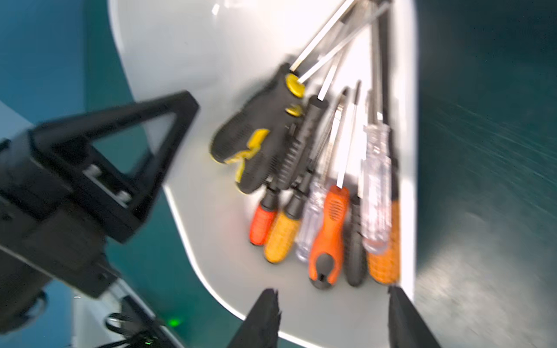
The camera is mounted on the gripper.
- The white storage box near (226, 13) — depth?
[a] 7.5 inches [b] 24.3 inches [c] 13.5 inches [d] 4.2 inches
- a
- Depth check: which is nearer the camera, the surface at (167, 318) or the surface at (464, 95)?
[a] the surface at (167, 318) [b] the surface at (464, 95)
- b
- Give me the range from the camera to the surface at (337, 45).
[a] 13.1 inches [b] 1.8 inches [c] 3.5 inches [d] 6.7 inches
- d
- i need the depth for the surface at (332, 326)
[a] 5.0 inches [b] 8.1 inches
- b
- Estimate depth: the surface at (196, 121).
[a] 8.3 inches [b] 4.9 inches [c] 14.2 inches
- a
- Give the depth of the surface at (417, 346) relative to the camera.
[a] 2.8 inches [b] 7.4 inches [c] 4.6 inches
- a
